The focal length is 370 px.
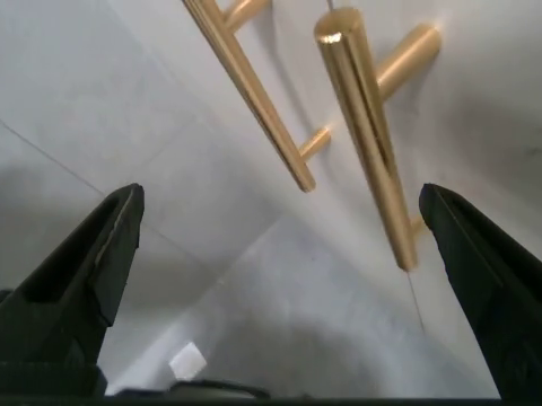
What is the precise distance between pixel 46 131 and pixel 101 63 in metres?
0.157

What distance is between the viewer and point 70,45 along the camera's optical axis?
23.89 inches

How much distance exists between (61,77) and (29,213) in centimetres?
27.2

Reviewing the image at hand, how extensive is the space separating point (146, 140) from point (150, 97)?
91mm

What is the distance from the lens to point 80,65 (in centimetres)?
63.2

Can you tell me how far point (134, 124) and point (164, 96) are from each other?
83mm

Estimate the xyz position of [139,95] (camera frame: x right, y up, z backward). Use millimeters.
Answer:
(-259, 212, -718)

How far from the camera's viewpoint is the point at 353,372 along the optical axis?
28.68 inches

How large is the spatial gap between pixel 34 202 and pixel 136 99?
27.9 cm

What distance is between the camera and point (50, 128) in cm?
65.1

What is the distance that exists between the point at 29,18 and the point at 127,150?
0.278 metres

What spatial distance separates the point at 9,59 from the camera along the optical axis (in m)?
0.567

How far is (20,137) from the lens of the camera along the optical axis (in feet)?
2.066

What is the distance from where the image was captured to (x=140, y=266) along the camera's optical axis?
0.915 m

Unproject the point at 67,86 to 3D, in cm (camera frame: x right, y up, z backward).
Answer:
(-35.9, 20.6, -63.6)

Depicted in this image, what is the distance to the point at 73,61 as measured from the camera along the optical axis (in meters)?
0.623

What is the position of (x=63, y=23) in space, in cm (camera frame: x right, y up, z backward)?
(-33.7, 29.3, -58.6)

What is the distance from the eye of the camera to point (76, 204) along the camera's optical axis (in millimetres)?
747
